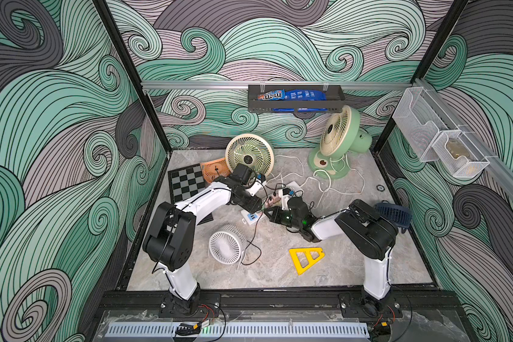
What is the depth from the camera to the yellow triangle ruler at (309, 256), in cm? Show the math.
True size ≈ 13.2 cm
Opposite edges: (293, 262), (325, 251)
Size in the image = √((325 − 293)² + (262 − 251)²) = 34 px
Focal length ≈ 220 px
Distance from the camera = focal length × true size ÷ size in the image = 220 × 13.2 ÷ 34 = 85.4 cm
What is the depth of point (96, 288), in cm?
74.5
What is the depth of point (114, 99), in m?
0.843
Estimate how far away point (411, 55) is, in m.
0.886
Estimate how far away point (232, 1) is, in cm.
76.7
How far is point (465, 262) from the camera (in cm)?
74.2
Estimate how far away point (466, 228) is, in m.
0.741
